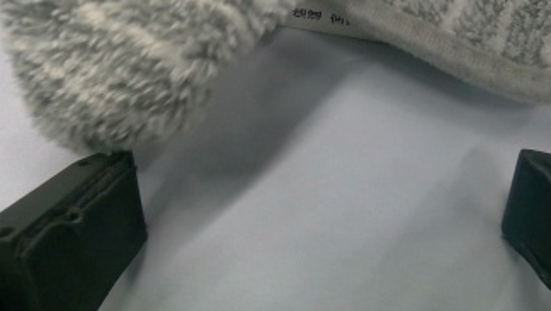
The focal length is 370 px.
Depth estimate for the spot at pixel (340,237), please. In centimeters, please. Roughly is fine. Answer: Roughly 10 cm from the viewpoint.
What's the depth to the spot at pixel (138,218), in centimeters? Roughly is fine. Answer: I'd estimate 8 cm.
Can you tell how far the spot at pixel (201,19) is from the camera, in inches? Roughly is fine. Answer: The depth is 3 in.
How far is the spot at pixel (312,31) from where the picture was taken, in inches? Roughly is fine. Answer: I'd estimate 5 in.
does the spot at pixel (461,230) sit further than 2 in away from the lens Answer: Yes
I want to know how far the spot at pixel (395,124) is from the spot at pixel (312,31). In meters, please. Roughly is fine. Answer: Approximately 0.04 m.
